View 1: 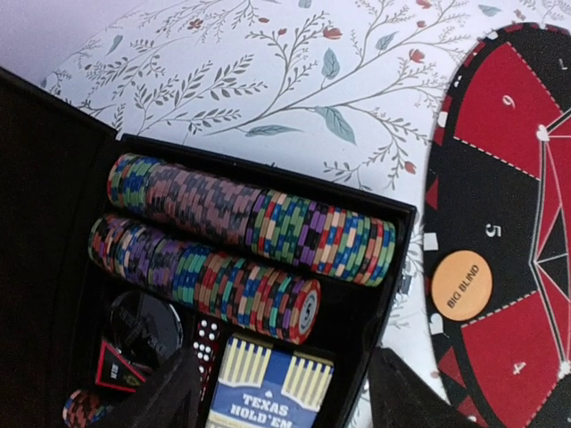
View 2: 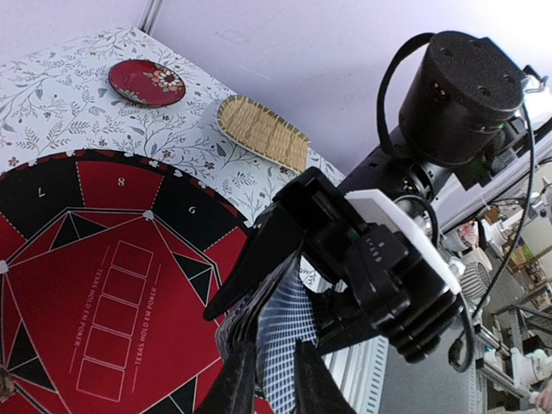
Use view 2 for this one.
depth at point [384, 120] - 0.17 m.
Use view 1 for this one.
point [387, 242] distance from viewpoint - 0.15 m.
